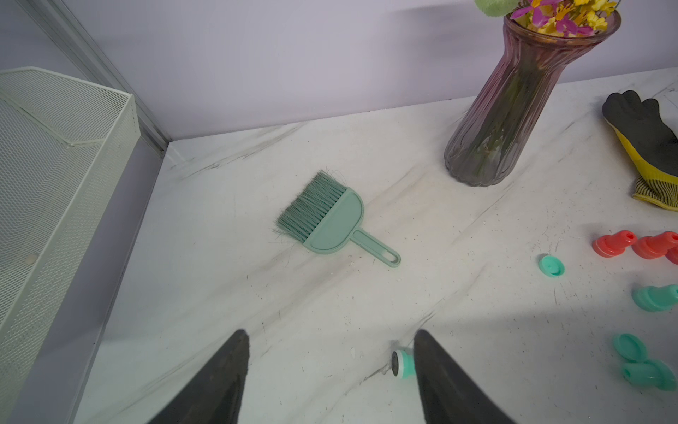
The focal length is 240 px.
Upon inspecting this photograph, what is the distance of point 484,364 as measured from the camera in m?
0.28

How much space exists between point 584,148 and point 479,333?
0.38 metres

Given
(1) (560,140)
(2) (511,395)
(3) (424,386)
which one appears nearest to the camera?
(3) (424,386)

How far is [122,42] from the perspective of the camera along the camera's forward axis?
39.6cm

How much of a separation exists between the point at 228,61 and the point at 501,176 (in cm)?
50.0

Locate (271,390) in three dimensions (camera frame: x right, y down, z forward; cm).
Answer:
(-7.4, 20.2, 28.4)

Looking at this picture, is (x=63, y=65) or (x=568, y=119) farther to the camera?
(x=568, y=119)

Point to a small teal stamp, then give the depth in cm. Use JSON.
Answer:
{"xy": [403, 363], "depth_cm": 26.4}

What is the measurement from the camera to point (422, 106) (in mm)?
503

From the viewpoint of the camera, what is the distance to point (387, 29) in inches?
16.25

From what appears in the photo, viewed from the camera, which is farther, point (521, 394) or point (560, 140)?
point (560, 140)

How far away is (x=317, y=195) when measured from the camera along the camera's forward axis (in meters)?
0.40

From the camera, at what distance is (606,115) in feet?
1.40

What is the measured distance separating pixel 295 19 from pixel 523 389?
1.845 feet

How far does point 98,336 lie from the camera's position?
0.34 metres

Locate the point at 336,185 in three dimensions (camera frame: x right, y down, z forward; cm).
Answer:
(0.4, -3.7, 41.2)

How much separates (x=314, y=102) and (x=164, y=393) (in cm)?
50.4

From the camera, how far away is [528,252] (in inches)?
13.22
